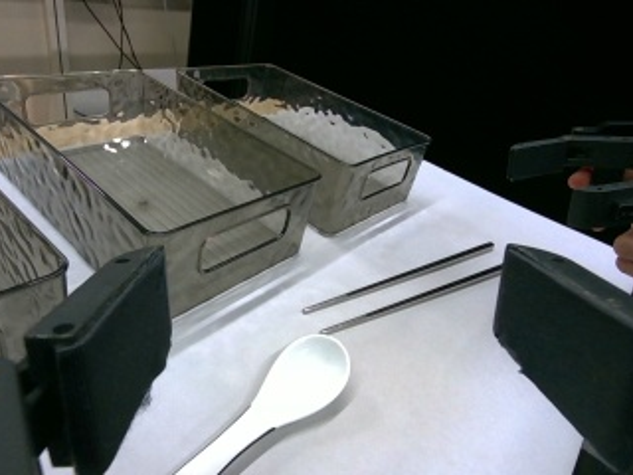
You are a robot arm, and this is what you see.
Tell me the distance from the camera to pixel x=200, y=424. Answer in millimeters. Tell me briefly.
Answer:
Estimated at 229 mm.
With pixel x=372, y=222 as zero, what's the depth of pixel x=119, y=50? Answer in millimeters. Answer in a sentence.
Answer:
I'd say 959 mm.
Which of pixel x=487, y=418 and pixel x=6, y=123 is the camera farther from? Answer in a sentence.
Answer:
Pixel x=6, y=123 is deeper.
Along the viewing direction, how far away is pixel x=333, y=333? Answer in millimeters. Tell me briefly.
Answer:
Depth: 307 mm.
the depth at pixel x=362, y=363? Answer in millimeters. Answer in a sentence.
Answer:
It's about 291 mm away.
